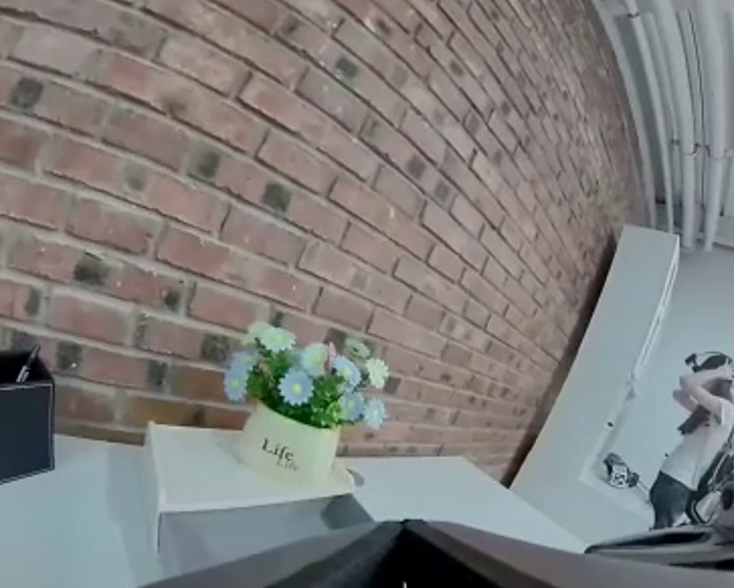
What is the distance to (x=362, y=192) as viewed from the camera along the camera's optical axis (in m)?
0.518

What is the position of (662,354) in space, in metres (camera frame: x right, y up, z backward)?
(1.717, -0.259, -1.297)

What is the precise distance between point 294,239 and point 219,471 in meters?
0.336

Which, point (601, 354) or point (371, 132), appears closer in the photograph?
point (371, 132)

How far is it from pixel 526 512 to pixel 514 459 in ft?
2.423

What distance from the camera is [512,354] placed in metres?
0.912

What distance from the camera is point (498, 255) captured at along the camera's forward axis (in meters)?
0.755

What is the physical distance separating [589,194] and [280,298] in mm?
1183

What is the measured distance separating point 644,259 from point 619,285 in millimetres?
167

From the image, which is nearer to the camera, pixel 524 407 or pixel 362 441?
pixel 362 441

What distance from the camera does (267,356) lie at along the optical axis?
0.342 meters

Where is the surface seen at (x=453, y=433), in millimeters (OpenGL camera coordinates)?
(262, -414, -821)

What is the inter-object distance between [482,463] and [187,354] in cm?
107.4

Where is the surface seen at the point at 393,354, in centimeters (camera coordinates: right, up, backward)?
(5.5, -12.6, -62.4)

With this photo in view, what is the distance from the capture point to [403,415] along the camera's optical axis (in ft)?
2.225

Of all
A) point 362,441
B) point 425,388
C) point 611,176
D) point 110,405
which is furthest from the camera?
point 611,176

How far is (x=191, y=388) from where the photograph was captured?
1.347 feet

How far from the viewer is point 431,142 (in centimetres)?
57.4

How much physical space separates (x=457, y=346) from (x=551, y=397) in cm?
87.6

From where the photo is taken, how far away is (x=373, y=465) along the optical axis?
575 millimetres

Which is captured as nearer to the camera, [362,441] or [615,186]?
[362,441]

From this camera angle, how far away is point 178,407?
0.402m

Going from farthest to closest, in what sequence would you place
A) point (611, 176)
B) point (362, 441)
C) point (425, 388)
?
1. point (611, 176)
2. point (425, 388)
3. point (362, 441)
